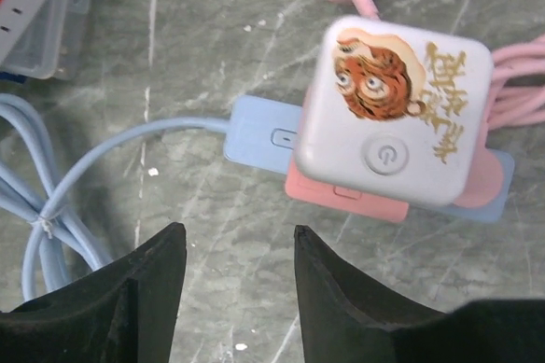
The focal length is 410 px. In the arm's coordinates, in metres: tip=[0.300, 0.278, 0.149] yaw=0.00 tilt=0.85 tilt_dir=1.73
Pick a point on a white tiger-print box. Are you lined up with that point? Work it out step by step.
White tiger-print box: at (391, 108)
Spot straight below the gripper: (280, 200)
Error right in the picture: about 0.053 m
Error up in the picture: about 0.043 m
Picture right, in the arm's axes = (cos(yaw), sin(yaw)) = (cos(0.00), sin(0.00)) = (1.000, 0.000)
Picture up, in the arm's axes = (-sin(yaw), cos(yaw)) = (0.000, 1.000)
Move = error right * picture right + error up * picture up = 0.053 * (1.000, 0.000) + 0.043 * (0.000, 1.000) = (0.053, 0.043) m
Target = tip + move = (0.300, 0.278) + (0.053, 0.043) = (0.353, 0.321) m
Distance to move = sqrt(0.053^2 + 0.043^2) = 0.068 m
Lined up (within 0.02 m)? 0.068 >= 0.02, so no
